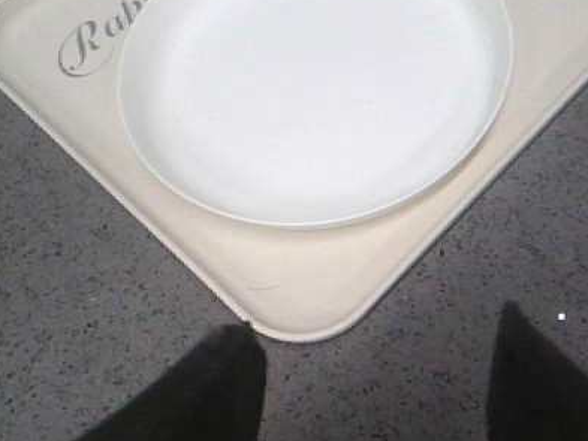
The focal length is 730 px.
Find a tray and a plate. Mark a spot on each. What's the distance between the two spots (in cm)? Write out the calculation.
Tray: at (48, 41), depth ≈ 38.6 cm
Plate: at (317, 69), depth ≈ 35.8 cm
Difference across the image ≈ 14.4 cm
Depth difference = 38.6 - 35.8 = 2.8 cm
Straight-line distance = sqrt(difference across the image^2 + depth difference^2) = sqrt(14.4^2 + 2.8^2) = 14.7 cm
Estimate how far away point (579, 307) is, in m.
0.291
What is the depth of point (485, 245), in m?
0.308
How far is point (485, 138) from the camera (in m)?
0.331
